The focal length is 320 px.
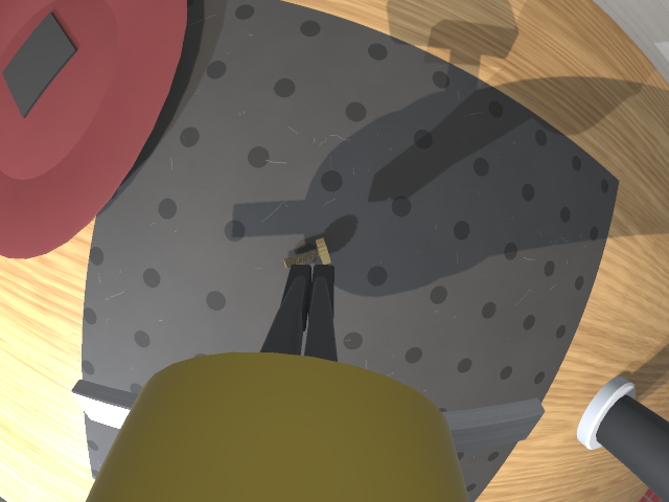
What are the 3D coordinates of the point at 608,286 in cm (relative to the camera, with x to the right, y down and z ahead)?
(25.1, 3.2, 21.8)

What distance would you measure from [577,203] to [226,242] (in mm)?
255

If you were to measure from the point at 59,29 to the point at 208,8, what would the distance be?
12.0 centimetres

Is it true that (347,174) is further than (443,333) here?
No

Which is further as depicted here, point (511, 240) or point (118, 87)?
point (511, 240)

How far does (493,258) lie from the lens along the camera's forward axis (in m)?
0.197

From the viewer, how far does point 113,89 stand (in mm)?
146

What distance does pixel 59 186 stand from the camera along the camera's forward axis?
14.7 cm

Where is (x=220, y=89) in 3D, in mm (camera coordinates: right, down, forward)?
(-66, -93, 162)

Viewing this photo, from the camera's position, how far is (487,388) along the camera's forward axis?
0.701 ft

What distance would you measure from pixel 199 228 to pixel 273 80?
95 millimetres

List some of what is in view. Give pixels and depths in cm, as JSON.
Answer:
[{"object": "plate", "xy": [81, 113], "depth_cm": 14.7}, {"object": "tile", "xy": [38, 63], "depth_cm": 13.1}, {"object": "bolt", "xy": [309, 255], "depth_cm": 17.4}]

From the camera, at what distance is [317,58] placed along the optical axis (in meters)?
0.165

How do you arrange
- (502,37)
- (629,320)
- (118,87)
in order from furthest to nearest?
(629,320), (502,37), (118,87)

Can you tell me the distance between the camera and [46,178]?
0.486 ft

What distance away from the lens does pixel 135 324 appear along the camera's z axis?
0.577 ft

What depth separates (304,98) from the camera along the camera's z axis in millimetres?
168

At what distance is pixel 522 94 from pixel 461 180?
0.086 metres
